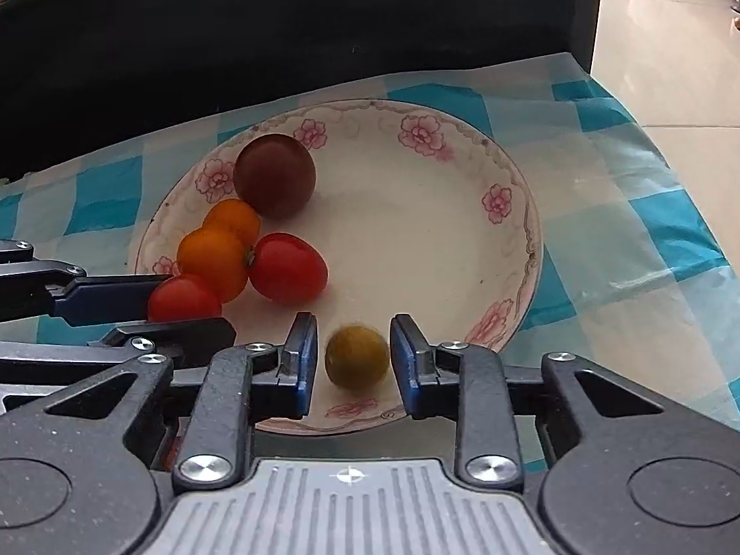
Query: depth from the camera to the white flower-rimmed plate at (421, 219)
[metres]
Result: about 0.23 metres
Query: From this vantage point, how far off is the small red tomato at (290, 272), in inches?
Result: about 8 inches
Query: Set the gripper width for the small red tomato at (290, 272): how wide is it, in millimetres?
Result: about 33 millimetres
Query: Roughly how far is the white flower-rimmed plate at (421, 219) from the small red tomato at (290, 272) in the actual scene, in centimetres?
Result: about 7 centimetres
